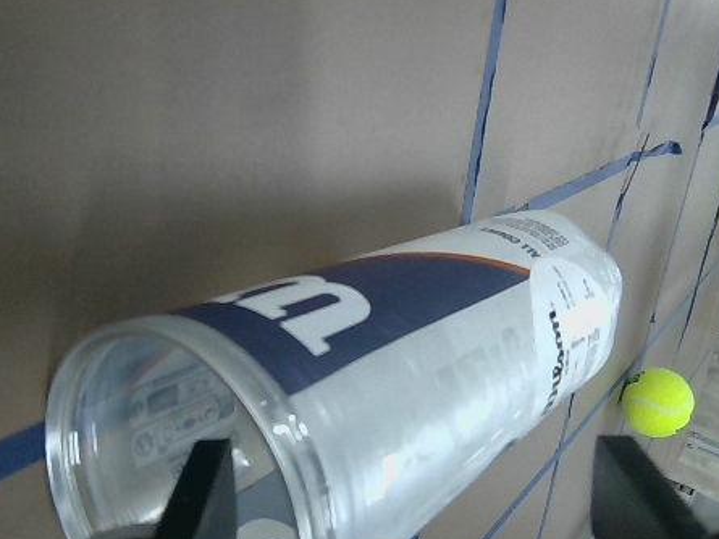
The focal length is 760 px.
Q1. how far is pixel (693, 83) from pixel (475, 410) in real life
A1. 51.3 centimeters.

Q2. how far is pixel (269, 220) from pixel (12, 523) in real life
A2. 10.0 centimeters.

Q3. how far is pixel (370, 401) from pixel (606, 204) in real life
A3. 38.7 centimeters.

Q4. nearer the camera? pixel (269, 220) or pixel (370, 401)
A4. Pixel (370, 401).

